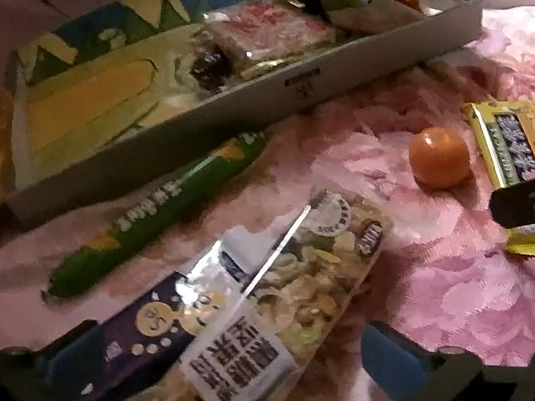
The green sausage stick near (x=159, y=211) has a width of 21 mm.
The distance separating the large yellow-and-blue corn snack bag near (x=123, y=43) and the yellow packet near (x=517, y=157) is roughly 344 mm.
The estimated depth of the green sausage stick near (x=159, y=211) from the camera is 221 mm.
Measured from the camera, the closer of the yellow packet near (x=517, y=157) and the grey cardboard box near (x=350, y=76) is the yellow packet.
